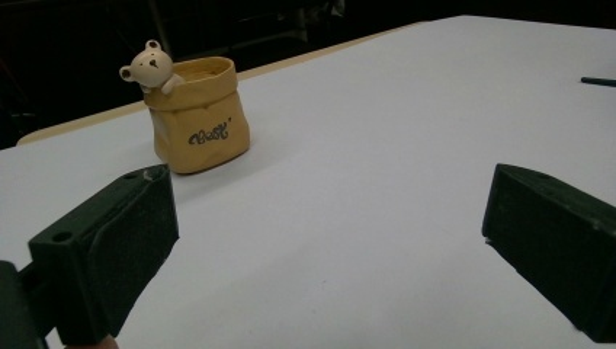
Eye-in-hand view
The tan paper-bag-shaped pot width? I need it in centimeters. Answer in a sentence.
The tan paper-bag-shaped pot measures 7.2 cm across.
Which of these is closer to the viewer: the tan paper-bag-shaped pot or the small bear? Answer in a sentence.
Of the tan paper-bag-shaped pot and the small bear, the shallower in depth is the small bear.
